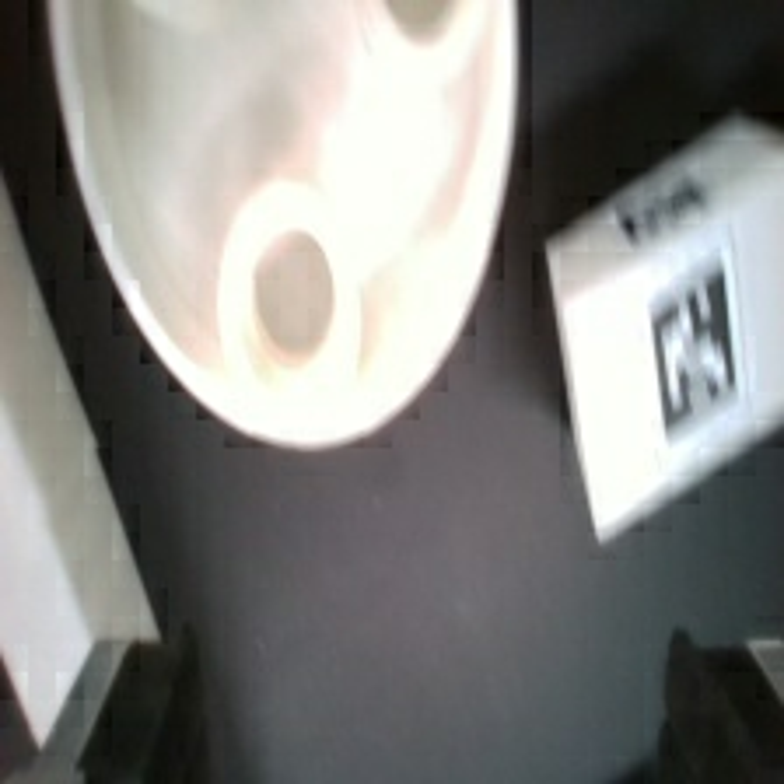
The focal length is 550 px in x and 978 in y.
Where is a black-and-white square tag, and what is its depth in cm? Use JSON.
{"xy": [691, 327], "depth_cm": 14.0}
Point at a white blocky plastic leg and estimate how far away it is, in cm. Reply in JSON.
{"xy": [68, 579], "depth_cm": 13.6}
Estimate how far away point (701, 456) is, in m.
0.15
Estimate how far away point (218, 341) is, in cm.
14.3
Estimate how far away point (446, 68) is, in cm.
12.9
